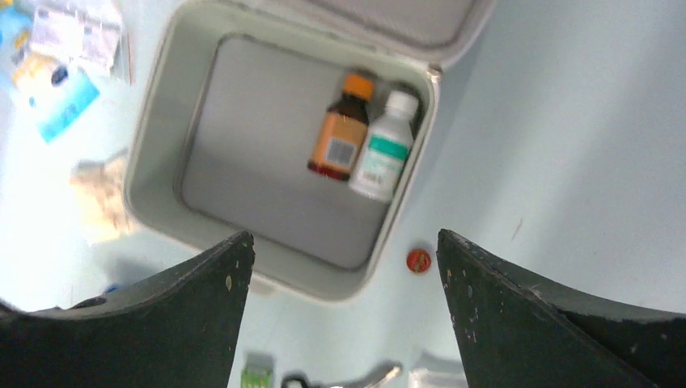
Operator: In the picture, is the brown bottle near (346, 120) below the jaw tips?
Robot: no
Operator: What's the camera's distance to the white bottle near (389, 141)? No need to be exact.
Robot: 32 cm
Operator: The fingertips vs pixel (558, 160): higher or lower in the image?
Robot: lower
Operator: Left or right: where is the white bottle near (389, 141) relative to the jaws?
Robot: right
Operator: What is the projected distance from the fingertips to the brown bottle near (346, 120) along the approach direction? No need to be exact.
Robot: 18 cm
